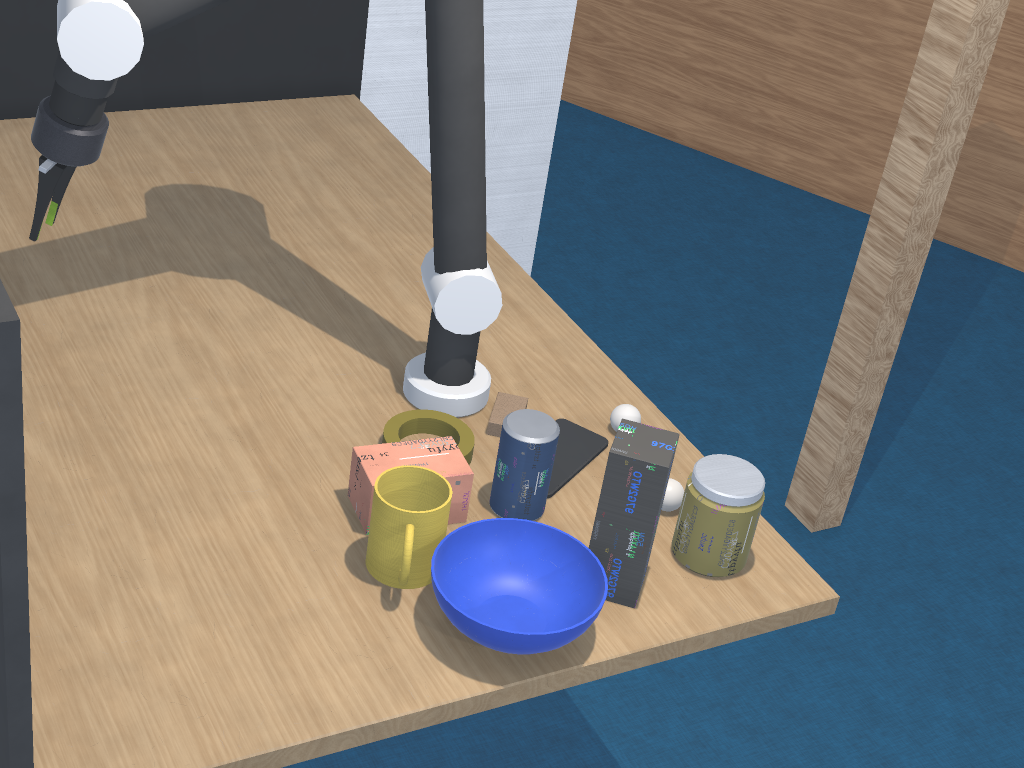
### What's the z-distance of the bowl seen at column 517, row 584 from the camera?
Somewhere near 1.75 m.

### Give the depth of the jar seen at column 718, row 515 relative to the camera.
1.76 m or so.

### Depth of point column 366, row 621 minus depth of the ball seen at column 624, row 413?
Around -0.34 m, I think.

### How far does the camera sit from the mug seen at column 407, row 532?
It's roughly 1.66 m from the lens.

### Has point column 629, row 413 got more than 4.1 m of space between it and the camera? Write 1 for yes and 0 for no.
0

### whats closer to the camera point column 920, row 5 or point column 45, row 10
Point column 45, row 10 is nearer.

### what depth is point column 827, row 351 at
Approximately 3.94 m.

